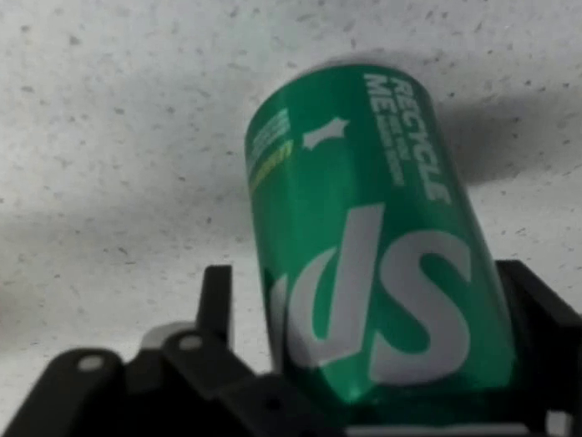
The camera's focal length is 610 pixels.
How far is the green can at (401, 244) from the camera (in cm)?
14.4
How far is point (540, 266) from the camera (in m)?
0.28
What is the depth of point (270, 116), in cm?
16.5
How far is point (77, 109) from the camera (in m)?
0.17
